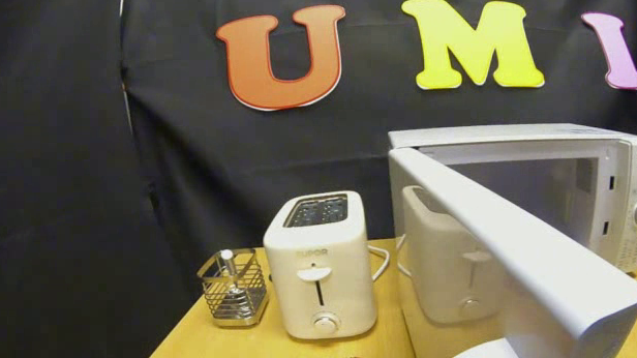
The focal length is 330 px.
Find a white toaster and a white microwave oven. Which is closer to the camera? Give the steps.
White toaster: at (315, 241), depth: about 33.7 cm
White microwave oven: at (577, 172), depth: about 40.6 cm
Comparison: 33.7 < 40.6
Closer: white toaster
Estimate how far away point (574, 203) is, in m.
0.426
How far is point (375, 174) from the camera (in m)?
0.717
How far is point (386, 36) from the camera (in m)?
0.639
